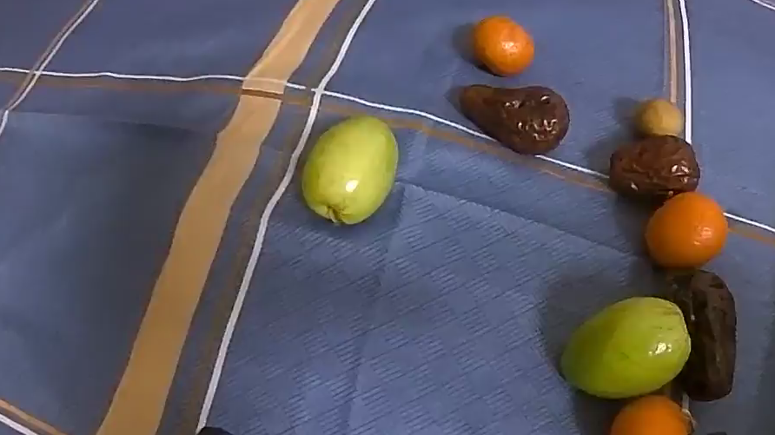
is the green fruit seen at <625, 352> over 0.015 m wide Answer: yes
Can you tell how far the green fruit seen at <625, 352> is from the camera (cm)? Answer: Estimated at 18.6 cm.
